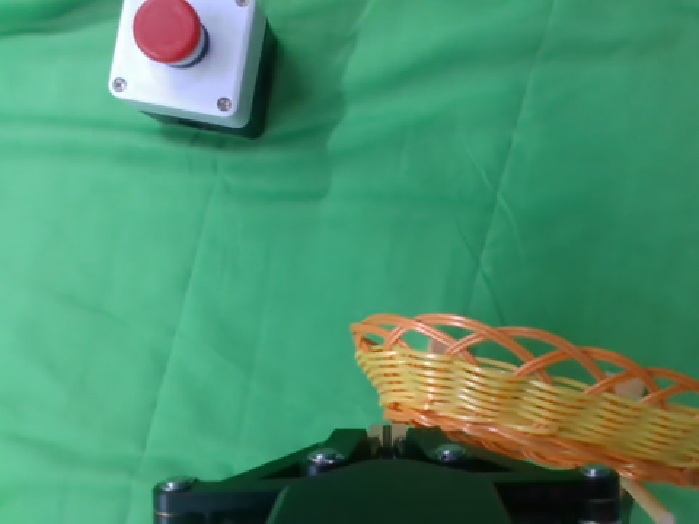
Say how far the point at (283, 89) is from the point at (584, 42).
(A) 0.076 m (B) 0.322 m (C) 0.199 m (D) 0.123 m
(C)
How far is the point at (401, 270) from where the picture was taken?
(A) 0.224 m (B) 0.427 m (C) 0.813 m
(B)
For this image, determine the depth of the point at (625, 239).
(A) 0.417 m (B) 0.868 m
(A)
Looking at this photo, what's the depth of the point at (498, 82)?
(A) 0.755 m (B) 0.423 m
(B)
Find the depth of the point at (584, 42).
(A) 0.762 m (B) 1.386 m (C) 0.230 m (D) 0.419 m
(D)
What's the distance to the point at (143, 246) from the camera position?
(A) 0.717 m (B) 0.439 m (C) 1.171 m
(B)
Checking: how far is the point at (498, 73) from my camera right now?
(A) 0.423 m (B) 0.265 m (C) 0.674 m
(A)
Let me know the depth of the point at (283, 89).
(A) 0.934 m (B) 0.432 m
(B)
